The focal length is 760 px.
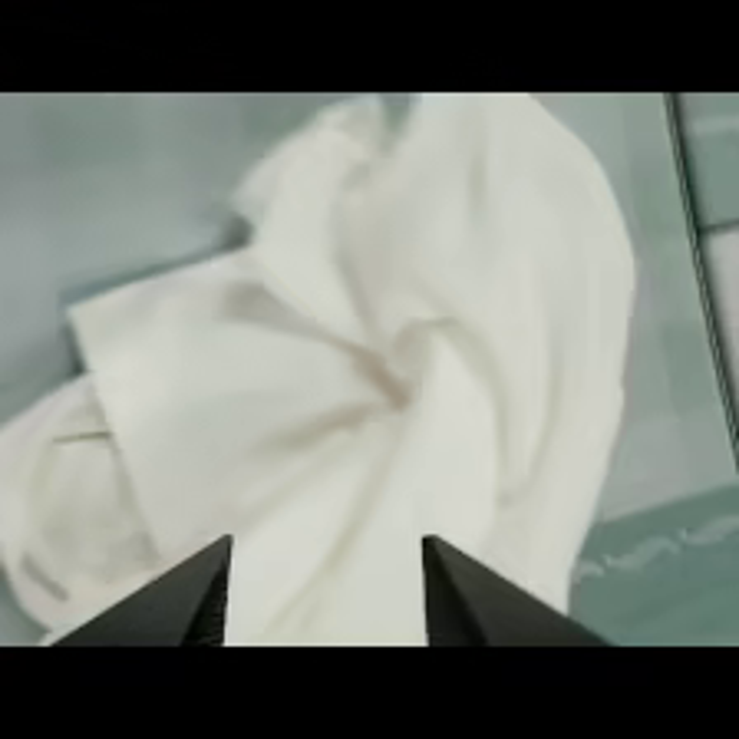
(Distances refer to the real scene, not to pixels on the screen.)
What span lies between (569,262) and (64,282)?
212mm

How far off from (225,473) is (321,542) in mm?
47

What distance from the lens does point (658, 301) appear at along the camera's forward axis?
337 mm

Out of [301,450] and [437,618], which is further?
[301,450]

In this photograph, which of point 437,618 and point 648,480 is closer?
point 437,618

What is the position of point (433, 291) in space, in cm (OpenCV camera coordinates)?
(4.7, -4.9, 31.4)

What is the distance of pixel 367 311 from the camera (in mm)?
312

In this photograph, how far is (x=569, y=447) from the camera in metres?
0.328

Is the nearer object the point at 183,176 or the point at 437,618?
the point at 437,618

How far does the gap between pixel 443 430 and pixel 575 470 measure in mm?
65

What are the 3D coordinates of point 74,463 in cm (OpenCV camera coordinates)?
(-9.6, 2.1, 29.5)

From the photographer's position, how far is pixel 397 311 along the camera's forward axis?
313 mm

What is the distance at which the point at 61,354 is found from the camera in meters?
0.297

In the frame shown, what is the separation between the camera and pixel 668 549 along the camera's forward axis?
341 mm

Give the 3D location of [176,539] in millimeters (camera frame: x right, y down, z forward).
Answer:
(-57, 51, 300)

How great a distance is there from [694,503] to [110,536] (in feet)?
0.840

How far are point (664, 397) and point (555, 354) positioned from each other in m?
0.056

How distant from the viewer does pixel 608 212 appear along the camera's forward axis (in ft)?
1.086

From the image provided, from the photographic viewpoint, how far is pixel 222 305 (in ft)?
0.995

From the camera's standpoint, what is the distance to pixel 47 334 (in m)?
0.298

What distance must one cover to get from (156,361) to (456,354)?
12.3 cm
